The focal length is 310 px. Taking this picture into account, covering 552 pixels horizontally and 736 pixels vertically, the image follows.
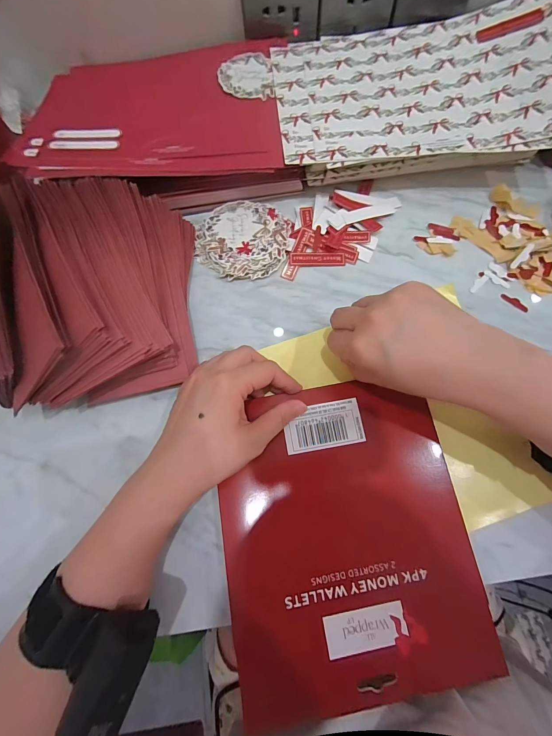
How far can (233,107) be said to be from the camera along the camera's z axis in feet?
1.10

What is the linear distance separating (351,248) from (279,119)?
0.15 meters

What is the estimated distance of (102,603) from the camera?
0.20m

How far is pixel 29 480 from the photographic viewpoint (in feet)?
0.92

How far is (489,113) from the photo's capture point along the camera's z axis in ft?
1.01

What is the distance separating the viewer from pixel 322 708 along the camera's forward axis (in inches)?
8.32

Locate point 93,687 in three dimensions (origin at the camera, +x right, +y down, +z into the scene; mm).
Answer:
(-102, 178, 172)

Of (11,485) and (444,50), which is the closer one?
(11,485)

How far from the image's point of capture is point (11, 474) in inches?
11.13

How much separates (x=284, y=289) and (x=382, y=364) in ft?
0.51

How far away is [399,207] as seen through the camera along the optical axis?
348 mm

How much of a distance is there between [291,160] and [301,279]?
0.375 ft

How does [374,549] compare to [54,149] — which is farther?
[54,149]

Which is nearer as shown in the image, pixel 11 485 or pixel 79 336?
pixel 79 336

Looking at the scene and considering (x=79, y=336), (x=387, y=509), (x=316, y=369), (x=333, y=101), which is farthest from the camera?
(x=333, y=101)

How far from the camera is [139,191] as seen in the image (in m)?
0.30

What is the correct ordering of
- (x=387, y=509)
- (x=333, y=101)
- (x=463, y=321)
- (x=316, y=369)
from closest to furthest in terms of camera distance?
(x=463, y=321), (x=387, y=509), (x=316, y=369), (x=333, y=101)

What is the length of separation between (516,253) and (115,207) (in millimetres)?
398

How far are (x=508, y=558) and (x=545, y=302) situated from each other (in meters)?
0.25

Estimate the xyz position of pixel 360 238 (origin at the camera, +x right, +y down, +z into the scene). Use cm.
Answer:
(9.2, -14.0, 33.4)

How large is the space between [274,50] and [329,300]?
11.68 inches

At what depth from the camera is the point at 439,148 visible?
305mm

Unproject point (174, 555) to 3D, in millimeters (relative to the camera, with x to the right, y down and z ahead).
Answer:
(-85, 158, 260)
